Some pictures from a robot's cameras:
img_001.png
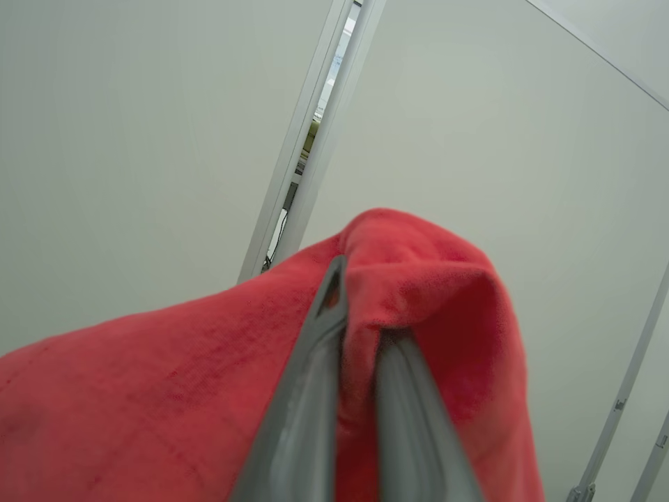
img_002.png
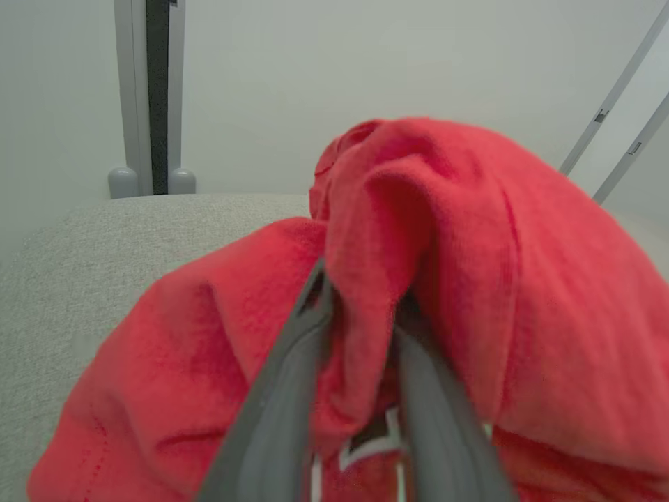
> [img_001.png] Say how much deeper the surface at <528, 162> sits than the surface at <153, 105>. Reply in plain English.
The depth gap between the surface at <153, 105> and the farther surface at <528, 162> is 17.5 cm.
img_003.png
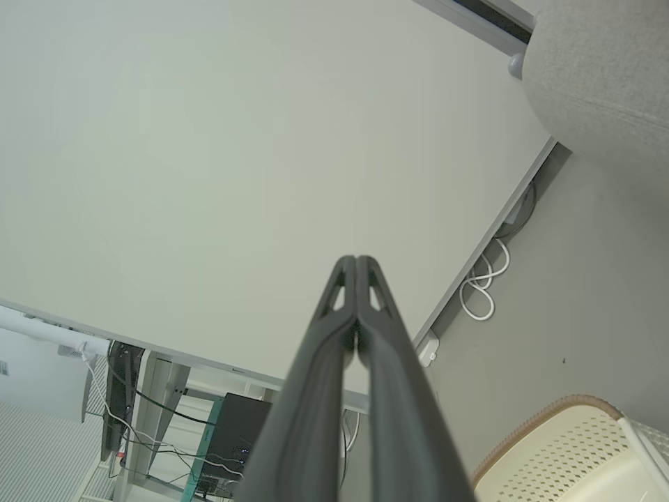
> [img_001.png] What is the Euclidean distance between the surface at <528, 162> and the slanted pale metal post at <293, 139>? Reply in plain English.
Taking depth into account, the surface at <528, 162> and the slanted pale metal post at <293, 139> are 47.2 cm apart.
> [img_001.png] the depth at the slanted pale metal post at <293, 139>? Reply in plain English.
The distance from the camera to the slanted pale metal post at <293, 139> is 55.0 cm.
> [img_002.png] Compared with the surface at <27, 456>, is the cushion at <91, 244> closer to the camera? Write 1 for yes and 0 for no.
0
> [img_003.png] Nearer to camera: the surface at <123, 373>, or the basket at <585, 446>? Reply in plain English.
When the surface at <123, 373> and the basket at <585, 446> are compared by distance to the camera, the closer is the basket at <585, 446>.
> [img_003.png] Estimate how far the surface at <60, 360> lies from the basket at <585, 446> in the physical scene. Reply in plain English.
Between the basket at <585, 446> and the surface at <60, 360>, the distance is 128.5 cm.
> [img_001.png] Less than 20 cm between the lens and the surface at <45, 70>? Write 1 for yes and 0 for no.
0
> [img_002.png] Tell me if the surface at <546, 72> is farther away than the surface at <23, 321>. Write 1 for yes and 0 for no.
1
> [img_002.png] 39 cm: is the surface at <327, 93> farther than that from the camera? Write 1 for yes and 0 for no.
1
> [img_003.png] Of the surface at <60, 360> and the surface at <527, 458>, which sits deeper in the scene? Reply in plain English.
Of the surface at <60, 360> and the surface at <527, 458>, the more distant from the viewpoint is the surface at <60, 360>.
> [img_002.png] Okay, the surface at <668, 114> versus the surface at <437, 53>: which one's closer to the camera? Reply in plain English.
Comparing the surface at <668, 114> and the surface at <437, 53>, the smaller distance from the camera belongs to the surface at <437, 53>.
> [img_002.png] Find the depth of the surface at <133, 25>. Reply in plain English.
The surface at <133, 25> sits 41.8 cm from the camera.
